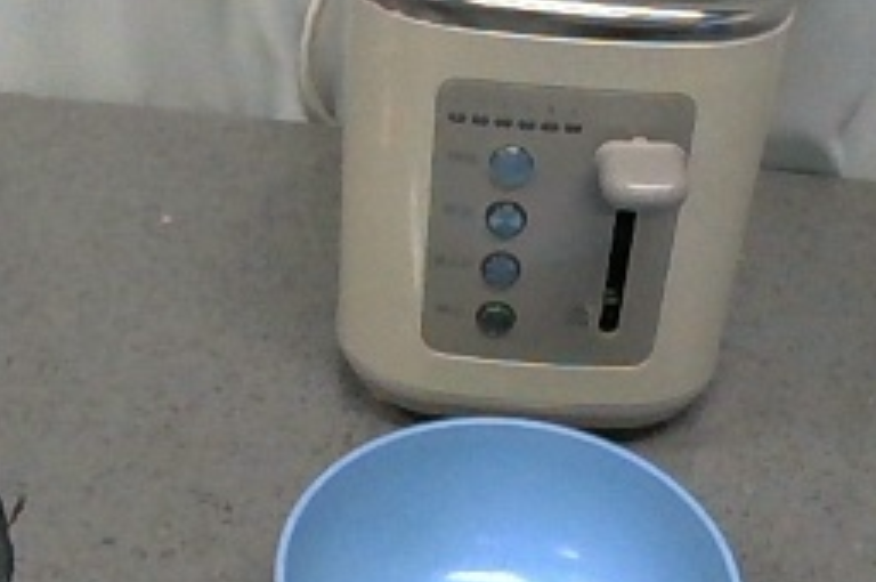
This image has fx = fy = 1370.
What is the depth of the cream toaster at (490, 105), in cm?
46.2
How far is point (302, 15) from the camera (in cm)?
72.7
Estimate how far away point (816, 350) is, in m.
0.59
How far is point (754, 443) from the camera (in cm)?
53.7
